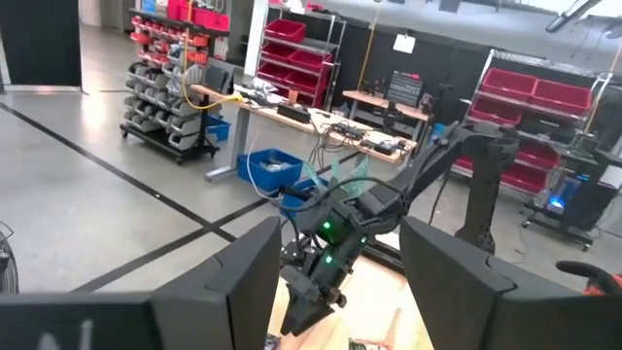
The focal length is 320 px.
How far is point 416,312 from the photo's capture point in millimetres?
666

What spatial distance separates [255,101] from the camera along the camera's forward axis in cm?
256.6

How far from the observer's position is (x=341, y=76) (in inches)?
204.01

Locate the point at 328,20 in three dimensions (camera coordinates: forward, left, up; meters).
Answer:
(5.071, -0.248, 2.543)

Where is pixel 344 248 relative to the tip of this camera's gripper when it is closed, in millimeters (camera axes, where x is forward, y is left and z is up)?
(408, -41, -97)

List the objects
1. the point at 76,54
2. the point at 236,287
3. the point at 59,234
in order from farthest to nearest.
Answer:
the point at 76,54 → the point at 59,234 → the point at 236,287

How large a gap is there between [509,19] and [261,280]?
17.066 feet

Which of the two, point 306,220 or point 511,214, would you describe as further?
point 511,214

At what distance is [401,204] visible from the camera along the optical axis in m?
0.521

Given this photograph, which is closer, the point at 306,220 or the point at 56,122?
the point at 306,220

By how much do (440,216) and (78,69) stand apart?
4.885 m

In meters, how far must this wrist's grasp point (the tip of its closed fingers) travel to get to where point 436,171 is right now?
0.470

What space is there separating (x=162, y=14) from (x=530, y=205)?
451.0cm

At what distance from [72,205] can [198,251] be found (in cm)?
97.0

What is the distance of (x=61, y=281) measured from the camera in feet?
5.086

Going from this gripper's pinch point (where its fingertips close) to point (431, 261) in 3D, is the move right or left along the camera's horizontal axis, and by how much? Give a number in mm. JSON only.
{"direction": "right", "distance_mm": 20}

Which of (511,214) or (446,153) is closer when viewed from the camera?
(446,153)

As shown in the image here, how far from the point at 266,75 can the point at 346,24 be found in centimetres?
156.5

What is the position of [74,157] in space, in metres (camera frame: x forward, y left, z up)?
(2.708, 2.083, 0.173)

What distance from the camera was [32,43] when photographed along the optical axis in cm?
376.9

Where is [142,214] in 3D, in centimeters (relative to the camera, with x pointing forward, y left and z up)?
(220.2, 120.6, -25.7)

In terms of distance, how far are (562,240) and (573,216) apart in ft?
0.990

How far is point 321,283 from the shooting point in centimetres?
50.6

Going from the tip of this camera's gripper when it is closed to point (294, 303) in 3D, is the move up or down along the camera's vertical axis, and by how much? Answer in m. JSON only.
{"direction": "down", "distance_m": 0.181}

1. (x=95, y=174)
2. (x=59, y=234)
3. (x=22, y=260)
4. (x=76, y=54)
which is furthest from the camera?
(x=76, y=54)

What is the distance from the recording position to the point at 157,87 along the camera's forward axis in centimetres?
296.5

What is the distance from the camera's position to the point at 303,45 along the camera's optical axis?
515.2cm
